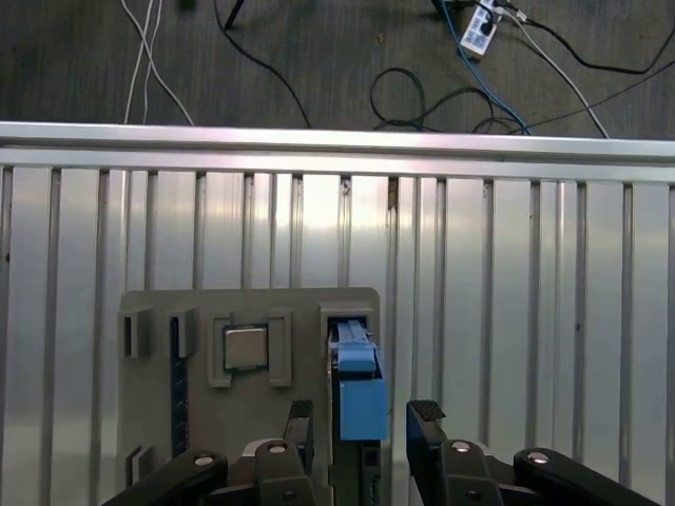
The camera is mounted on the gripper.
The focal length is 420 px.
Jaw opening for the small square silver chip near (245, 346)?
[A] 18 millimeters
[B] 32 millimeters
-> [B]
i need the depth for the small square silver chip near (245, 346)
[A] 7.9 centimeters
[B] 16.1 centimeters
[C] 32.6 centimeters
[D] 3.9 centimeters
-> [C]
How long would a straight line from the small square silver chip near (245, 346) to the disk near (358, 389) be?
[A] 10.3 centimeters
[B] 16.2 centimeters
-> [B]
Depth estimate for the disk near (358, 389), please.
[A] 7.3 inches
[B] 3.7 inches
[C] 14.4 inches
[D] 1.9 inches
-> [A]
